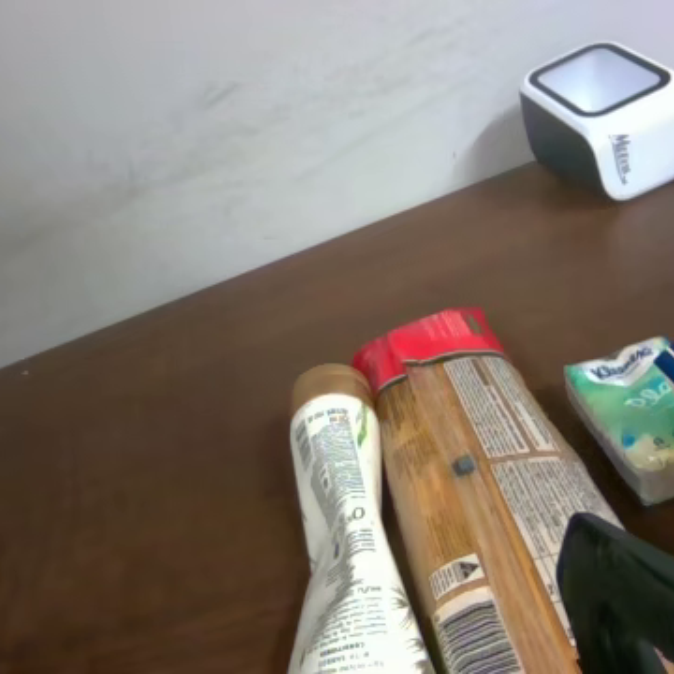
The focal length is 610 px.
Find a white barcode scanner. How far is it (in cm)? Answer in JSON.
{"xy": [615, 113], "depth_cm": 44.1}
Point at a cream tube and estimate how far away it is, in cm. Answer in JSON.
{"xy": [358, 626], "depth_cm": 22.0}
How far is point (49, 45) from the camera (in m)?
0.536
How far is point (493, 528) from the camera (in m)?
0.238
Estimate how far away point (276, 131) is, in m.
0.573
